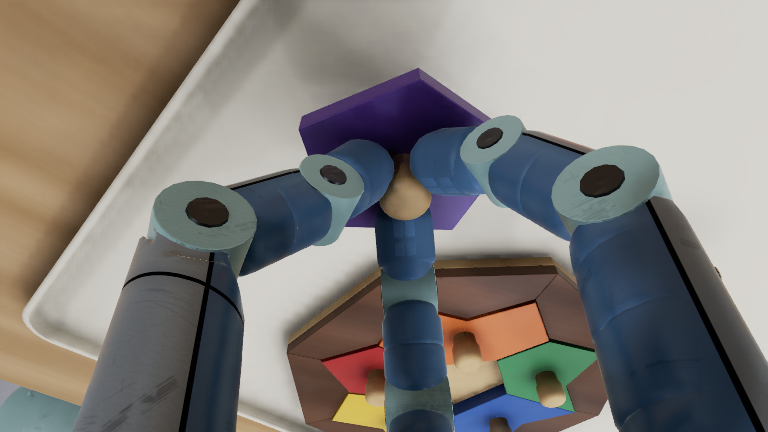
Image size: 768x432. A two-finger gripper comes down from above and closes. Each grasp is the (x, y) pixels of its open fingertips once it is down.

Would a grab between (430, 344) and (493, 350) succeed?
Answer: Yes

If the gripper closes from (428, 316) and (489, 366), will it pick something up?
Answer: Yes

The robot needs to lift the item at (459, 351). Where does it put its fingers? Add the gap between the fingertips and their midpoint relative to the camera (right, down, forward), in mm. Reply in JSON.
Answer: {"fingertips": [[430, 345], [499, 336]], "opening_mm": 37, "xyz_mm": [44, 67, 245]}

